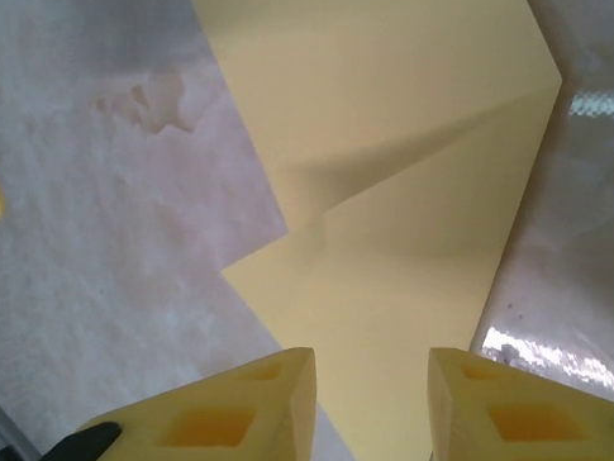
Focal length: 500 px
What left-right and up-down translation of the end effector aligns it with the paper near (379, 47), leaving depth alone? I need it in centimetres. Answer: 0.2 centimeters to the right and 4.8 centimeters up to line up with the paper near (379, 47).
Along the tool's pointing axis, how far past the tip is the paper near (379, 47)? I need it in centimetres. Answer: Approx. 6.2 centimeters.
